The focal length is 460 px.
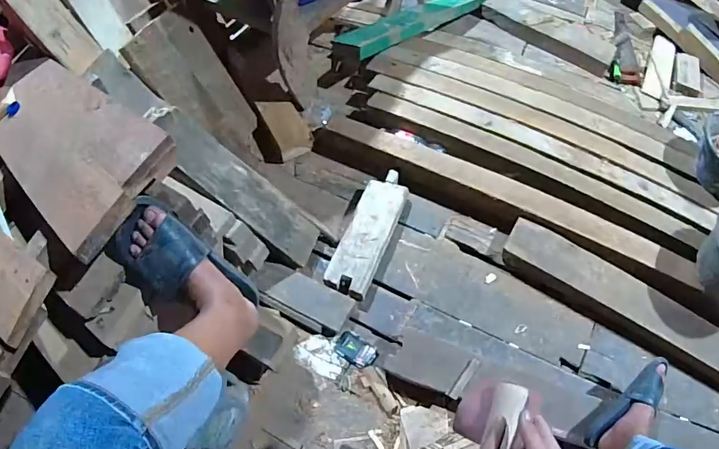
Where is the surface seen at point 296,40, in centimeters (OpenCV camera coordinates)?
(-18.2, -52.0, 120.6)

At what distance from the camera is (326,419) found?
1.022 metres

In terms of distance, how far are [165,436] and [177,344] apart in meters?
0.145

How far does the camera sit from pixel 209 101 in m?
1.160

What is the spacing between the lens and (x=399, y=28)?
1394 mm

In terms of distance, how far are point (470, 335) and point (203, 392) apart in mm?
792

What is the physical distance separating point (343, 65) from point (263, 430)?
3.745ft

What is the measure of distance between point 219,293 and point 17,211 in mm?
494

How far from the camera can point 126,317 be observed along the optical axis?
0.646 metres

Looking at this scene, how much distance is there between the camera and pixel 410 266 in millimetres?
1198

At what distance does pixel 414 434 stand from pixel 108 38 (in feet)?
4.102

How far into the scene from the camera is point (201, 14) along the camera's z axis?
1.340 metres

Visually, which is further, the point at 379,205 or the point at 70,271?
the point at 379,205

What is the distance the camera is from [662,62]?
140.2 centimetres

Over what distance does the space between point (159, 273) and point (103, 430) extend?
14.07 inches

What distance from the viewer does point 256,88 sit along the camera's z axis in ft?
4.670

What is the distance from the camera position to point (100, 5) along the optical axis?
95.4 centimetres

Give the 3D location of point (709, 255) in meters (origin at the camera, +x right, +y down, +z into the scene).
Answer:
(0.963, 0.084, 0.976)

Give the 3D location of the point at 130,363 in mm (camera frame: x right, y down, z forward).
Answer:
(-231, 139, 400)
